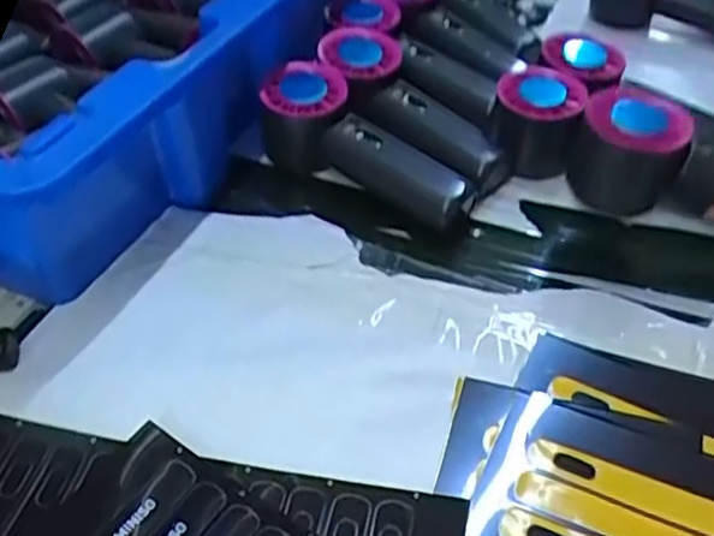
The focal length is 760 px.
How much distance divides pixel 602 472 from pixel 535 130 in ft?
0.712

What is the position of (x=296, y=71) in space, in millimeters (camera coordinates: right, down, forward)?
(-40, -129, 499)

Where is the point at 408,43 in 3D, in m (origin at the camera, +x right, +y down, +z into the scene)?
(0.037, -0.161, 0.545)

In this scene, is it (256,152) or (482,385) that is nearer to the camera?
(482,385)

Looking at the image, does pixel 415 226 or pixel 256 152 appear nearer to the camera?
pixel 415 226

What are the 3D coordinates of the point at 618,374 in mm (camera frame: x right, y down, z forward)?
(133, 54, 388)

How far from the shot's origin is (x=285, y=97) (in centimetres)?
49.1

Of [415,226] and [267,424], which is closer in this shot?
[267,424]

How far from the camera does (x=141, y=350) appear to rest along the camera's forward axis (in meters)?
0.418

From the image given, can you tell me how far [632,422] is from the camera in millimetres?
366

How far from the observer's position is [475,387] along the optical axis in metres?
0.387

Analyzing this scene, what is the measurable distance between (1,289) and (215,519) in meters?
0.211

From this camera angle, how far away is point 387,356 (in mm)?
405

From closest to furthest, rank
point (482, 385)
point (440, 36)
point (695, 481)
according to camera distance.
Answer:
point (695, 481) → point (482, 385) → point (440, 36)

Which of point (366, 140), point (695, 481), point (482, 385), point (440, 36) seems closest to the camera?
point (695, 481)

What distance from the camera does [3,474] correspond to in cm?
35.5

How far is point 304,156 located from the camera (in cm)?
50.3

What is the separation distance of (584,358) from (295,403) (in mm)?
153

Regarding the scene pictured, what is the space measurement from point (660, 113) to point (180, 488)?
319 millimetres

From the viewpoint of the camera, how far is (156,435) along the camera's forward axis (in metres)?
0.359

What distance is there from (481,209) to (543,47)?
0.132 metres

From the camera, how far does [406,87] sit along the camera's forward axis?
512 mm

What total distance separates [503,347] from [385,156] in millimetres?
142
